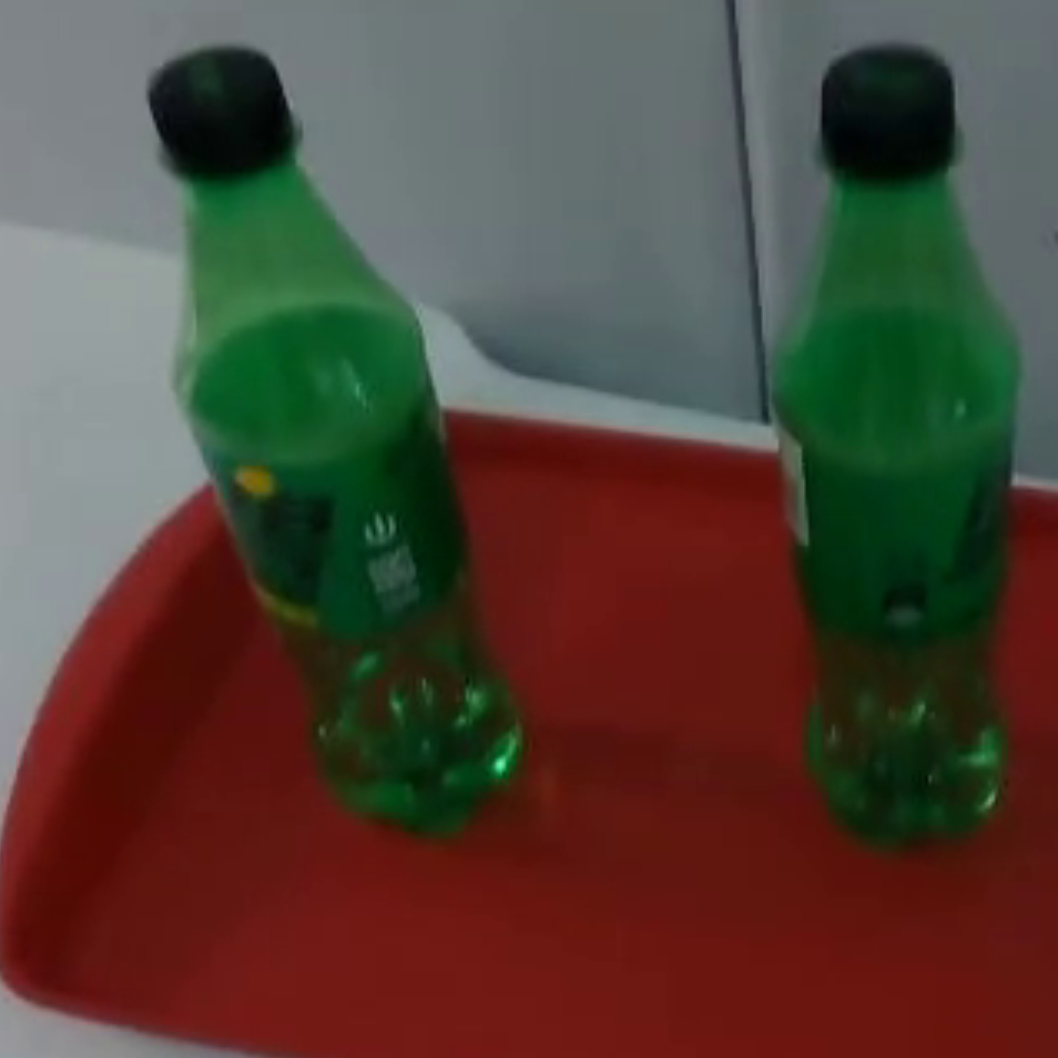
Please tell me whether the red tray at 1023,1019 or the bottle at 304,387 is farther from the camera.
The red tray.

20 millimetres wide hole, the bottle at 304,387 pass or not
No.

